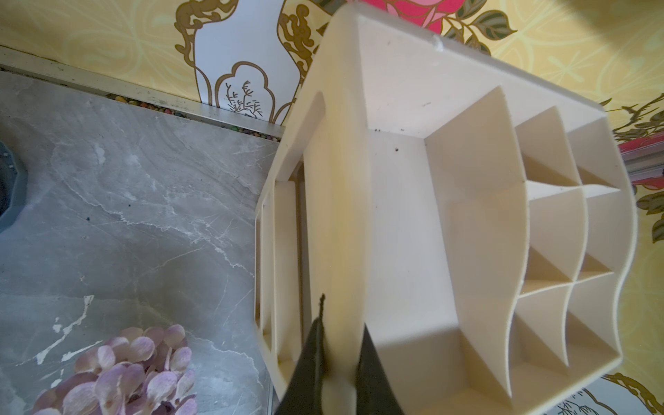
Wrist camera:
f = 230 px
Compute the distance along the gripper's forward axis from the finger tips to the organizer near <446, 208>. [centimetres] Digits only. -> 9.9
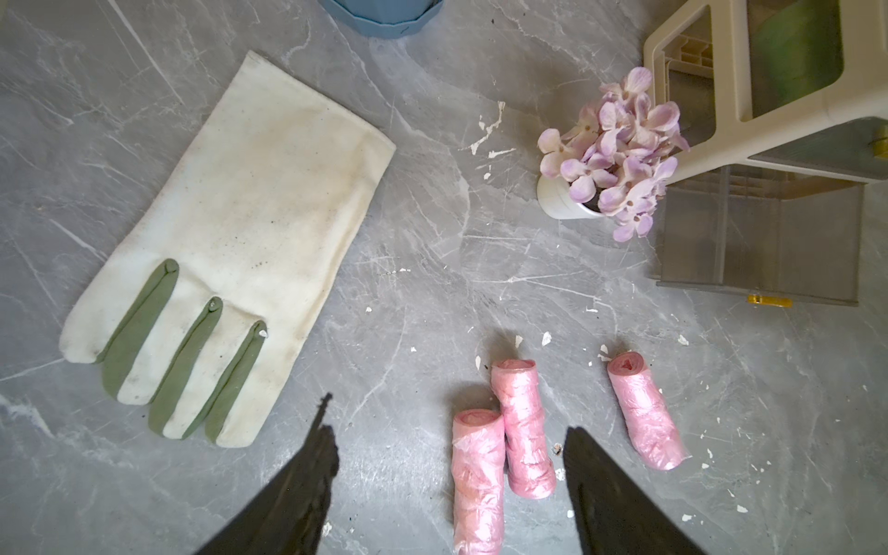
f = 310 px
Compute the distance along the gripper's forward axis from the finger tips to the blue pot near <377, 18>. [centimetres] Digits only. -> 25.2
